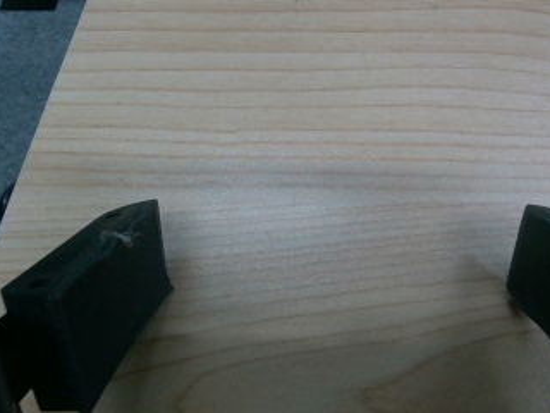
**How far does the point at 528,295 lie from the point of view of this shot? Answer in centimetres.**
approx. 7.8 centimetres

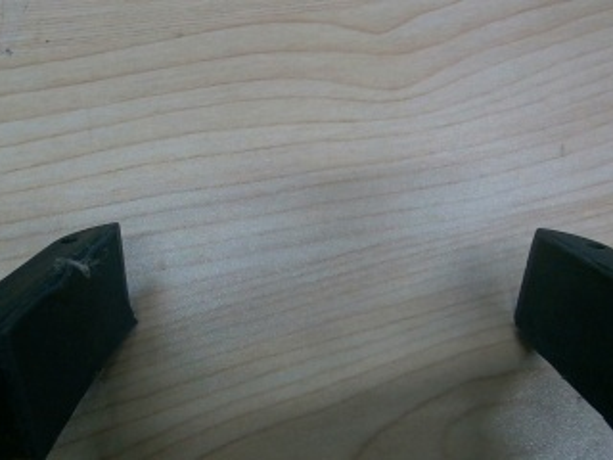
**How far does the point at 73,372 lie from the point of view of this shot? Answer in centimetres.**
approx. 6.8 centimetres

